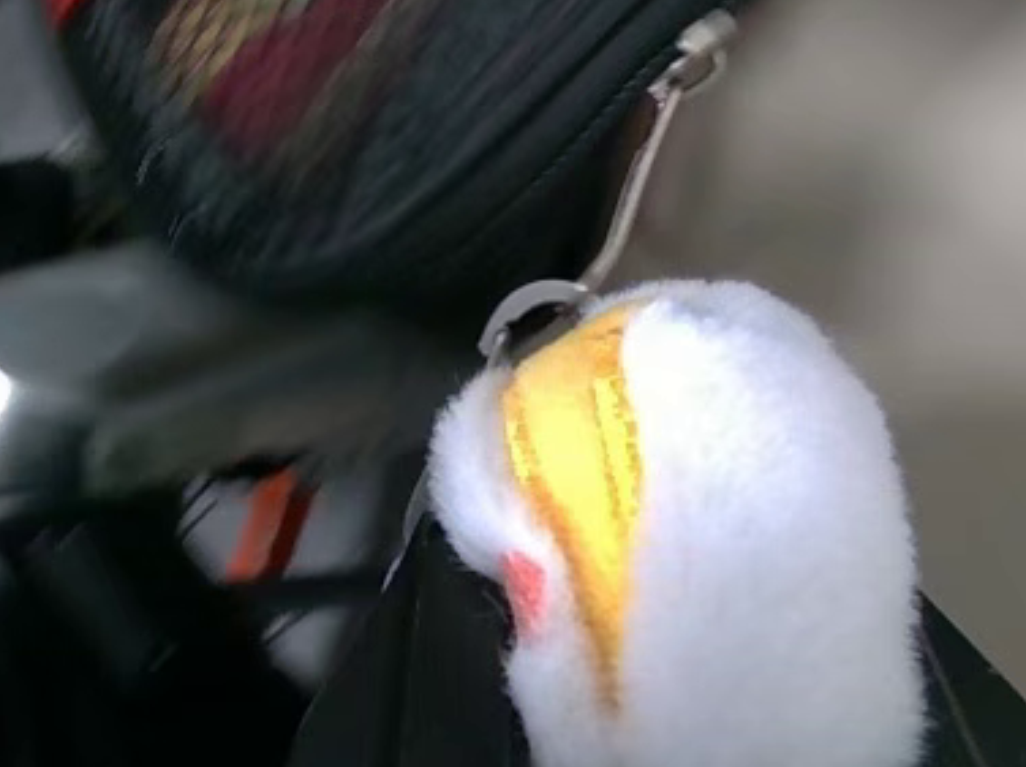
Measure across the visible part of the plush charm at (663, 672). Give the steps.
Physical span ≈ 2.5 cm
Edges: (512, 698), (912, 632)
Span in the image = √((912 − 512)² + (698 − 632)²) = 405 px
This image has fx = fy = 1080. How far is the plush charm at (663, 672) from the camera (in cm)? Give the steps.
Depth = focal length × physical span ÷ span in the image = 1080 × 2.5 ÷ 405 = 6.7 cm
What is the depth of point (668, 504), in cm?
6.5
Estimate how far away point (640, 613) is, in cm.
6.4
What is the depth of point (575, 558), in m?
0.068
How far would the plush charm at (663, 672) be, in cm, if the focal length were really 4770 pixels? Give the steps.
Depth = focal length × physical span ÷ span in the image = 4770 × 2.5 ÷ 405 = 29.4 cm
